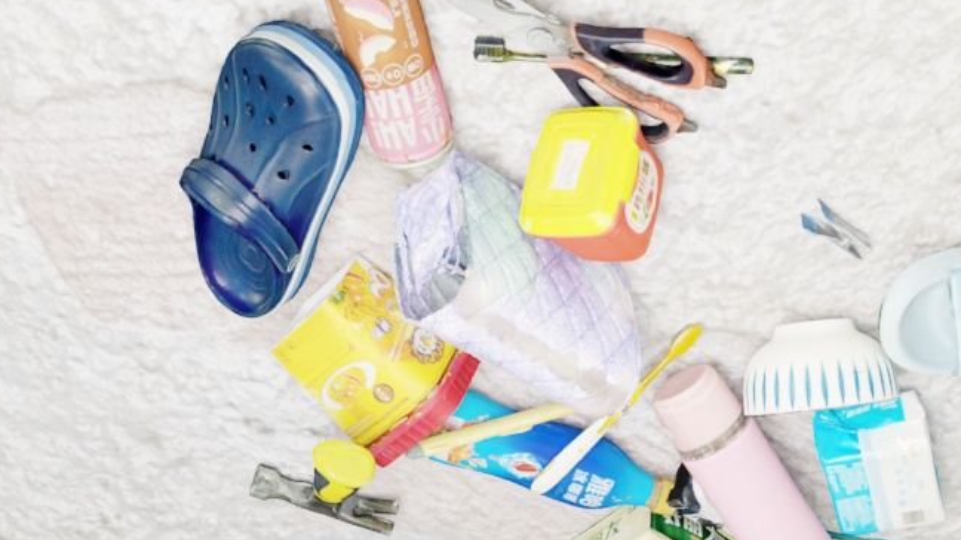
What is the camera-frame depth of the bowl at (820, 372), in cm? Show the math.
Edge pixels: (743, 381), (891, 363)
Actual span across the line of sight ~ 11.2 cm
Apparent span = sqrt((891 - 743)**2 + (381 - 363)**2) = 149 px
Focal length ~ 1360 px
Distance = focal length * actual span / apparent span = 1360 * 11.2 / 149 = 102.2 cm
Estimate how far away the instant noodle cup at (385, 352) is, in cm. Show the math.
Edge pixels: (311, 300), (442, 425)
Actual span across the line of sight ~ 13.7 cm
Apparent span = sqrt((442 - 311)**2 + (425 - 300)**2) = 181 px
Distance = focal length * actual span / apparent span = 1360 * 13.7 / 181 = 102.9 cm
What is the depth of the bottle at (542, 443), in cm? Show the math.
Edge pixels: (445, 423), (666, 498)
Actual span across the line of sight ~ 19.3 cm
Apparent span = sqrt((666 - 445)**2 + (498 - 423)**2) = 233 px
Distance = focal length * actual span / apparent span = 1360 * 19.3 / 233 = 112.7 cm
